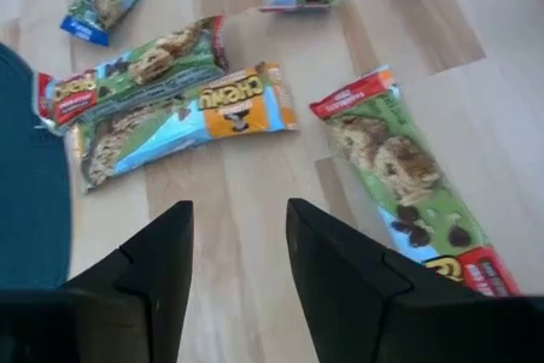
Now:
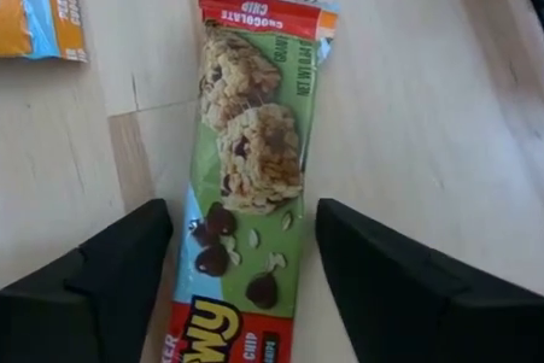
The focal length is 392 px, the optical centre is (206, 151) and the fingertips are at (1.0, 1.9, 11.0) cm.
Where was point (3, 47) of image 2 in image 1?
[255, 127]
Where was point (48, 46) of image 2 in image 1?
[279, 123]
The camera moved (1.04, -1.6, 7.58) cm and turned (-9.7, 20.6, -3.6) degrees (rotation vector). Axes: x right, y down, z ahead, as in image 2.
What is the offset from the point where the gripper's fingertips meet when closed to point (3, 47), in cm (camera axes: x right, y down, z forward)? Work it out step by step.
Same point in image 1: (255, 127)
Lens distortion: small
Without the rotation = (255, 127) rotated by (9.7, -20.6, 3.6) degrees = (115, 56)
Shift in x = 115 - 3 = 112 px
Pixels from centre = 115 - 206 = -91 px
Depth = (focal length × move right - pixels from centre × move ahead) / shift = (392 × 1.04 - (-91) × 7.58) / 112 = (407.68 - (-689.78)) / 112 = 1097.46 / 112 = 9.8 cm
Right of the camera = (x - centre x) × depth / focal length = (3 - 206) × 9.8 / 392 = -5.1 cm
Down from the camera = (y - centre y) × depth / focal length = (47 - 151) × 9.8 / 392 = -2.6 cm
Offset = (right, down, depth) - fingertips = (-5.1, -2.6, 9.8) - (1.0, 1.9, 11.0) = (-6.1, -4.5, -1.2) cm
Is that point where the fingertips would close? no
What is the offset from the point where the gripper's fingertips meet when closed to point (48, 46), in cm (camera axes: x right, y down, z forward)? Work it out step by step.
Same point in image 1: (279, 123)
Lens distortion: small
Without the rotation = (279, 123) rotated by (9.7, -20.6, 3.6) degrees = (140, 55)
Shift in x = 140 - 48 = 92 px
Pixels from centre = 140 - 206 = -66 px
Depth = (focal length × move right - pixels from centre × move ahead) / shift = (392 × 1.04 - (-66) × 7.58) / 92 = (407.68 - (-500.28)) / 92 = 907.96 / 92 = 9.9 cm
Right of the camera = (x - centre x) × depth / focal length = (48 - 206) × 9.9 / 392 = -4.0 cm
Down from the camera = (y - centre y) × depth / focal length = (46 - 151) × 9.9 / 392 = -2.7 cm
Offset = (right, down, depth) - fingertips = (-4.0, -2.7, 9.9) - (1.0, 1.9, 11.0) = (-5.0, -4.6, -1.1) cm
Is that point where the fingertips would close? no
